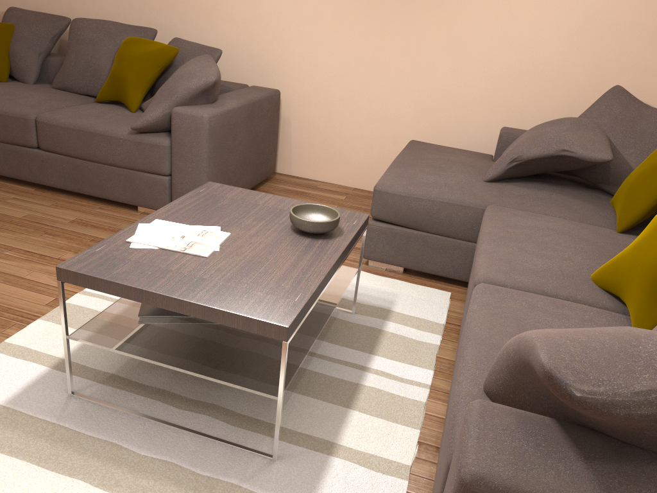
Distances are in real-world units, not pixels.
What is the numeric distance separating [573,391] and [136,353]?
154 cm

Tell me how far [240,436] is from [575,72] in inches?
137

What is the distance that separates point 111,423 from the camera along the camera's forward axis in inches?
81.4

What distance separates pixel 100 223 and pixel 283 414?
6.89 feet

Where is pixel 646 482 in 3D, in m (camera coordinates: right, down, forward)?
(0.59, 0.44, 1.05)

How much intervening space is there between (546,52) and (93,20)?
11.4ft

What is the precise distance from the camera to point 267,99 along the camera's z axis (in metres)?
4.32

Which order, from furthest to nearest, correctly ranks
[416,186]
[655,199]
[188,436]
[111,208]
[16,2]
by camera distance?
1. [16,2]
2. [111,208]
3. [416,186]
4. [655,199]
5. [188,436]

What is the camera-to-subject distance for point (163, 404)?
219 cm

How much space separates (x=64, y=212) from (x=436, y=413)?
277 cm

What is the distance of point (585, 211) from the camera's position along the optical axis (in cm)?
313

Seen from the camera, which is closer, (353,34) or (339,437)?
(339,437)

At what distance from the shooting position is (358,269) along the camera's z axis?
9.33 feet

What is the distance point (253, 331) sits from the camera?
5.93ft

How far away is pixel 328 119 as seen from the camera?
15.6 ft

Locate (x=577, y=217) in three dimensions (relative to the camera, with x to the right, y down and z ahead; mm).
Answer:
(1339, -153, 3056)

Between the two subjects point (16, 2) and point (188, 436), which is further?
point (16, 2)

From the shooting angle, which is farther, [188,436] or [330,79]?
[330,79]

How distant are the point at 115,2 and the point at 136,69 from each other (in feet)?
4.35

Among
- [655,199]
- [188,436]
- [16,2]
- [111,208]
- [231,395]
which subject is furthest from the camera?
[16,2]

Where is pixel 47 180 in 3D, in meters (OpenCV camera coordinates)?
(-1.98, -0.46, 3.99)

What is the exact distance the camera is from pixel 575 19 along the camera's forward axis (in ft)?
13.0

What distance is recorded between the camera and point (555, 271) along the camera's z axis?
7.67ft
